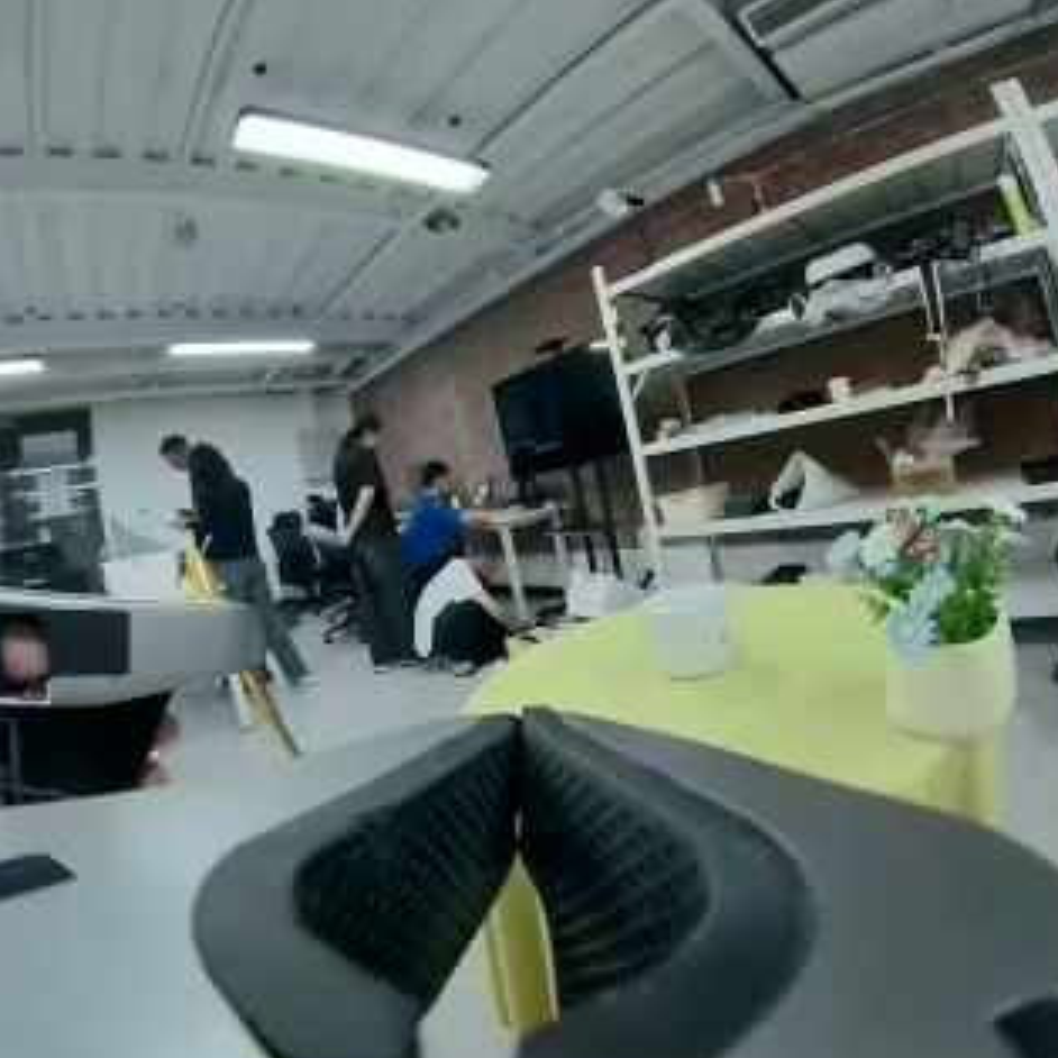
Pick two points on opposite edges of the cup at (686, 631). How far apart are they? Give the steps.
Real span: about 10.4 cm
Edges: (644, 636), (728, 628)
Span in pixels = sqrt((728 - 644)^2 + (636 - 628)^2) = 84 px
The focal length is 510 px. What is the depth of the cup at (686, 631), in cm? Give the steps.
Distance = focal length * real span / span in pixels = 510 * 10.4 / 84 = 63.1 cm
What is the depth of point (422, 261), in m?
4.273
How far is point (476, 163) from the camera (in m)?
2.488
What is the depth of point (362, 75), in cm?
214.3
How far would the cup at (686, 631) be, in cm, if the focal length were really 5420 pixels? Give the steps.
Distance = focal length * real span / span in pixels = 5420 * 10.4 / 84 = 671.0 cm
